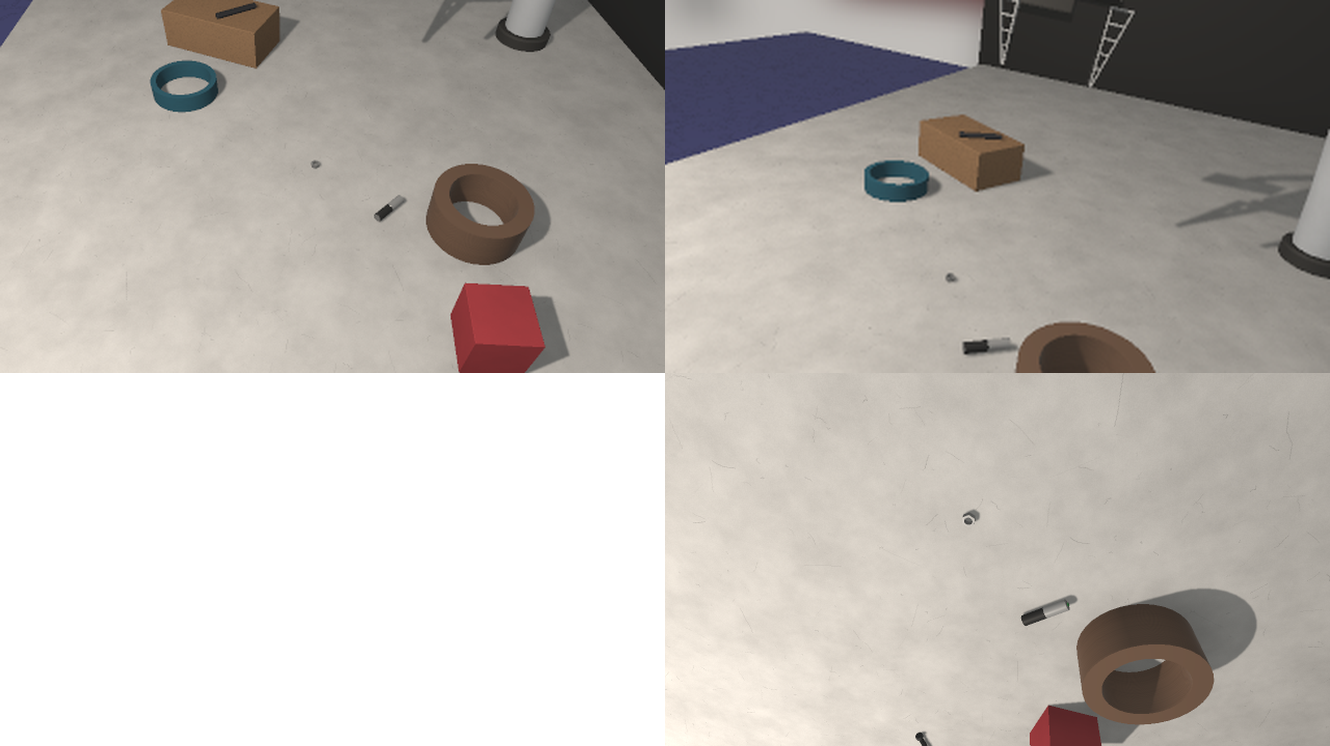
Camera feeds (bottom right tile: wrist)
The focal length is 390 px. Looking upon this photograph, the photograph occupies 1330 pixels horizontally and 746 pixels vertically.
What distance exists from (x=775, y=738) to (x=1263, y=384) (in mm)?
640

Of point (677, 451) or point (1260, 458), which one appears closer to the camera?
point (1260, 458)

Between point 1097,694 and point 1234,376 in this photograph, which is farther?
point 1097,694

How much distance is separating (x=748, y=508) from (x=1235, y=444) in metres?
0.368

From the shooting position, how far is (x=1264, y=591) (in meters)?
0.333

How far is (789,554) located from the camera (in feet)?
1.122

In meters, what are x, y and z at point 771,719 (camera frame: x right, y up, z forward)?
(-0.285, -0.202, 0.494)

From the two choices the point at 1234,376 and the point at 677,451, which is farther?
the point at 677,451

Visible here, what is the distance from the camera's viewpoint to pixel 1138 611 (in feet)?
1.121

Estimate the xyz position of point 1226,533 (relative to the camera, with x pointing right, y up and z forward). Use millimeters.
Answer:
(177, 20, 303)

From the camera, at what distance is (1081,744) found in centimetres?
41.4

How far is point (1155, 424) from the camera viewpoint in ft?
0.854

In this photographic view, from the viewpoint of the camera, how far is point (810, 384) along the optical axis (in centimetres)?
25.9

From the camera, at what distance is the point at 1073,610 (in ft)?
1.177

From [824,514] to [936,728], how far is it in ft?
0.990

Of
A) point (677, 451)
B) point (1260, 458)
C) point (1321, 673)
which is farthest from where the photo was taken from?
point (1321, 673)

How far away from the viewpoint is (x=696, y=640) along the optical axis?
416 mm

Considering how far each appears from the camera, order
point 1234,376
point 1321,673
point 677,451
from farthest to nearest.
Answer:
point 1321,673 > point 677,451 > point 1234,376

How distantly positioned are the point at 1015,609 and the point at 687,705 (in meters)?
0.444

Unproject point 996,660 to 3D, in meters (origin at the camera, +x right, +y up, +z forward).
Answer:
(-0.001, -0.104, 0.404)

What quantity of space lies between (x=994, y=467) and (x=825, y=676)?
313mm

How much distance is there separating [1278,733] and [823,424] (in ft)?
1.829

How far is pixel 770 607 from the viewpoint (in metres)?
0.381
